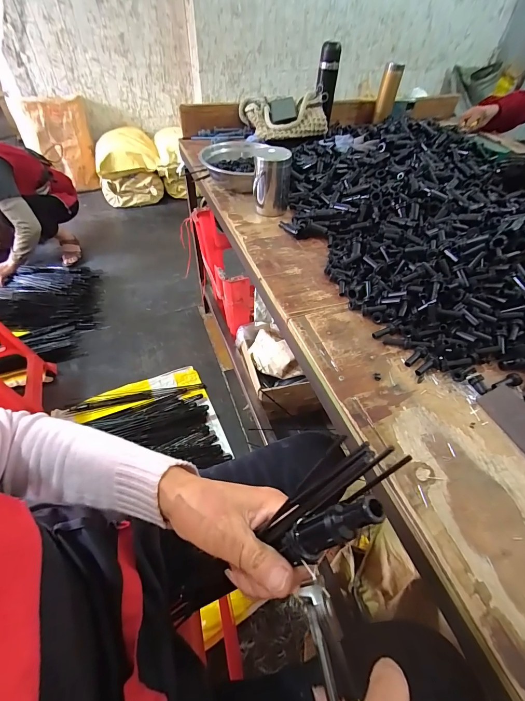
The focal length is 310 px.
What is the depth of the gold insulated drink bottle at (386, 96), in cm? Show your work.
Edges: (396, 63), (378, 123)
Real size ≈ 22.7 cm
Size in pixels = √((396 - 378)² + (123 - 63)²) = 63 px
Distance from the camera = focal length · real size / size in pixels = 310 · 22.7 / 63 = 111.7 cm
